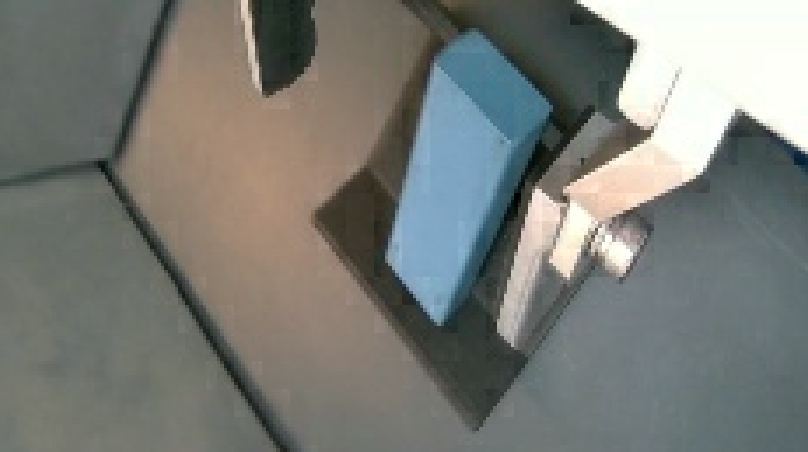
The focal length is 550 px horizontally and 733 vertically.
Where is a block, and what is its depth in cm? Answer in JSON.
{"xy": [480, 124], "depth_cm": 19.8}
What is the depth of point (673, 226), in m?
0.24
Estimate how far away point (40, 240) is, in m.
0.40
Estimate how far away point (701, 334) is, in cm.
24.3
